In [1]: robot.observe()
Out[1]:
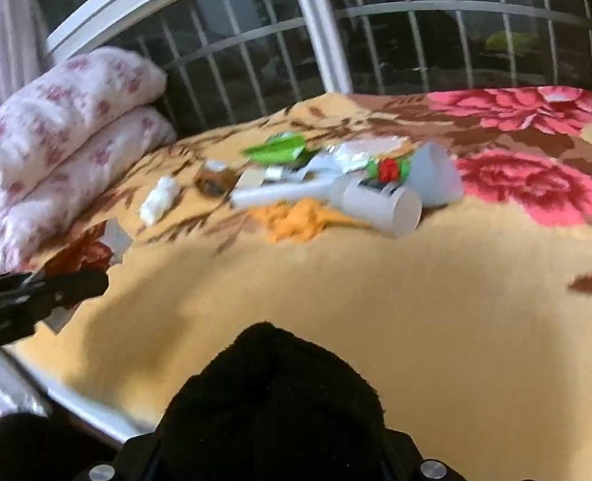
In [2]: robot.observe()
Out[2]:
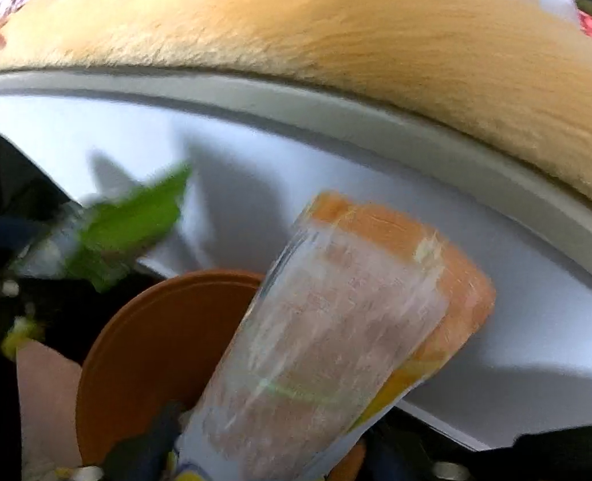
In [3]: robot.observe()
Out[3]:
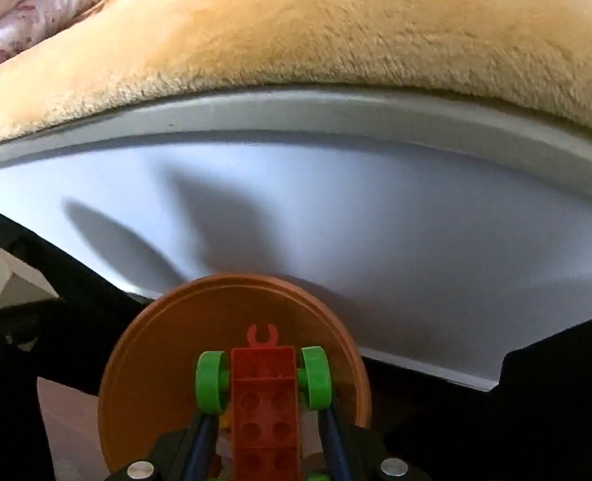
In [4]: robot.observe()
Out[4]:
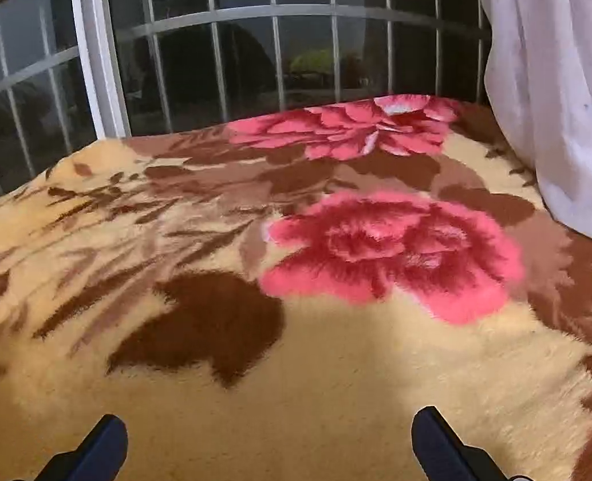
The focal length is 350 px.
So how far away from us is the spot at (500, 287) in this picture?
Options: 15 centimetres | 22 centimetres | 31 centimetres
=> 22 centimetres
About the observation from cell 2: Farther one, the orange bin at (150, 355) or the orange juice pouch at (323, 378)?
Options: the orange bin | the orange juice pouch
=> the orange bin
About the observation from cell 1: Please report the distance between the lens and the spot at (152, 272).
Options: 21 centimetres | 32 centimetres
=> 32 centimetres
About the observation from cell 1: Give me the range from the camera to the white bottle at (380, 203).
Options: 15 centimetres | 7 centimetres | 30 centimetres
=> 30 centimetres
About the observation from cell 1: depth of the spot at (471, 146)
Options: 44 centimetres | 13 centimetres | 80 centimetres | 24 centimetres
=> 44 centimetres
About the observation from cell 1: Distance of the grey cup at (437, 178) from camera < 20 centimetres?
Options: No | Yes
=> No
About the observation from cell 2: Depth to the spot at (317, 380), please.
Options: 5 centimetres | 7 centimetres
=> 7 centimetres
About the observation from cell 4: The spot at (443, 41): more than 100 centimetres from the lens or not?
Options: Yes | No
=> No
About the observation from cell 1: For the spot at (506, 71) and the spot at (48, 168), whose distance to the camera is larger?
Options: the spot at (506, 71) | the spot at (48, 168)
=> the spot at (506, 71)
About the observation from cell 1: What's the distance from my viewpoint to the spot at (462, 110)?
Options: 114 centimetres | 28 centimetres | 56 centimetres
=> 56 centimetres
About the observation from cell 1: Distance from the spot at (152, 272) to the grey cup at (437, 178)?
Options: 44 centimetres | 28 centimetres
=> 28 centimetres
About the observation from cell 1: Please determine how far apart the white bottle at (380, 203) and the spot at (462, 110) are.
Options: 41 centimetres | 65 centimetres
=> 41 centimetres
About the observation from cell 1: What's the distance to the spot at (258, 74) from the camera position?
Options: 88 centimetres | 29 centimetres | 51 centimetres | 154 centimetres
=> 88 centimetres
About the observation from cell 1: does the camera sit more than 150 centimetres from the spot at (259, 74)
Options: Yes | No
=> No
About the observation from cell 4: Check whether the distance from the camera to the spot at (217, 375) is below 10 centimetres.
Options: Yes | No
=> No
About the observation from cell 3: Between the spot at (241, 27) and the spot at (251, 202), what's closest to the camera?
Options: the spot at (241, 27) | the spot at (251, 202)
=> the spot at (241, 27)
